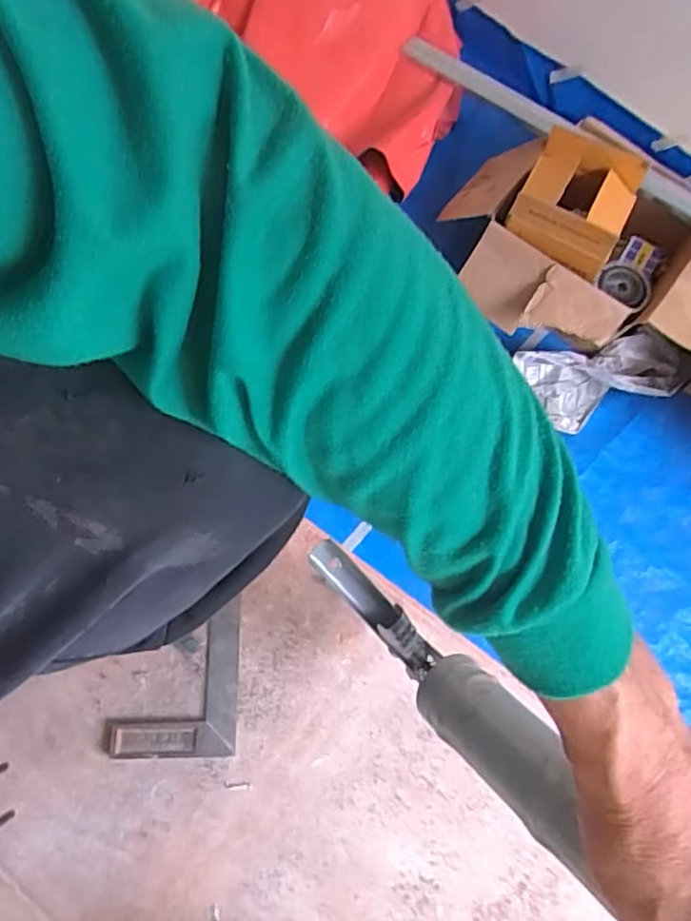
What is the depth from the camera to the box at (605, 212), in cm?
126.7
